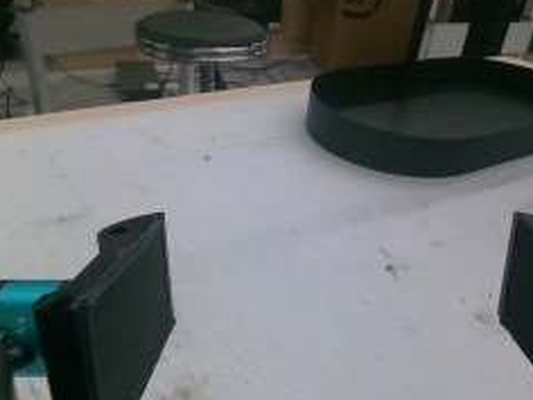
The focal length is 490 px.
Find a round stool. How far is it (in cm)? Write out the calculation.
Pixel: (186, 37)
Edge pixels: (143, 50), (267, 50)
Size in pixels = 267 - 143 = 124 px
Real size: about 27.8 cm
Distance from the camera = focal length * real size / size in pixels = 490 * 27.8 / 124 = 109.9 cm
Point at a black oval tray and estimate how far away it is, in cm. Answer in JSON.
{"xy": [441, 118], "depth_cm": 45.3}
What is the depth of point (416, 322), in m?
0.227
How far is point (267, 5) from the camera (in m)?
2.703
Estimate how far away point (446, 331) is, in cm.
22.3
